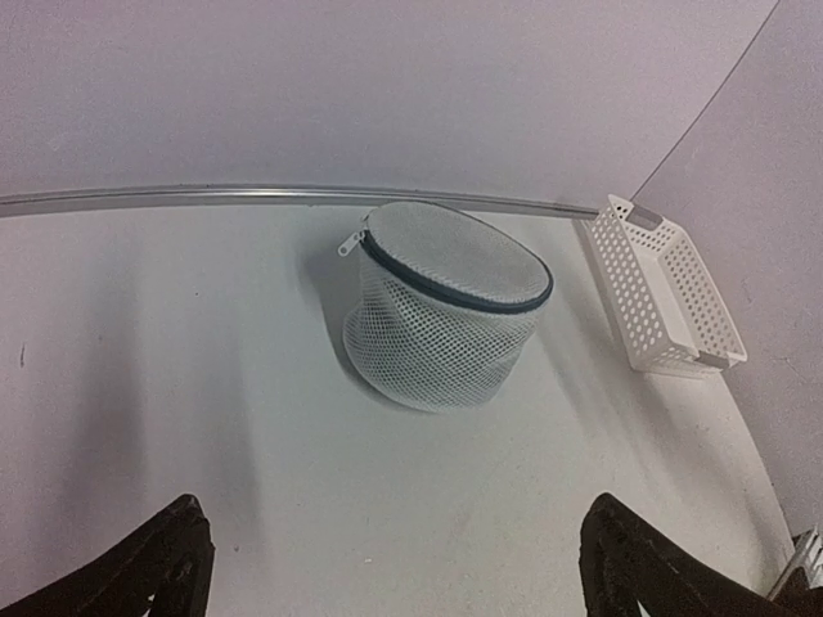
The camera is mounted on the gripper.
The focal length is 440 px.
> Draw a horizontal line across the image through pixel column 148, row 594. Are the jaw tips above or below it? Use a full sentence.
In the image, the jaw tips are above pixel column 148, row 594.
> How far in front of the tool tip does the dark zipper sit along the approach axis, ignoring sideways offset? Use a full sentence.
Ignoring sideways offset, the dark zipper is ahead of the fingertips along the gripper's pointing direction by 9 in.
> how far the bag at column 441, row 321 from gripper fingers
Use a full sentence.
The distance from the fingertips to the bag is 9 in.
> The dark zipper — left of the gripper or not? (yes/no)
No
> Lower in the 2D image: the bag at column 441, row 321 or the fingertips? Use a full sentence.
In the 2D image, the fingertips appear lower than the bag at column 441, row 321.
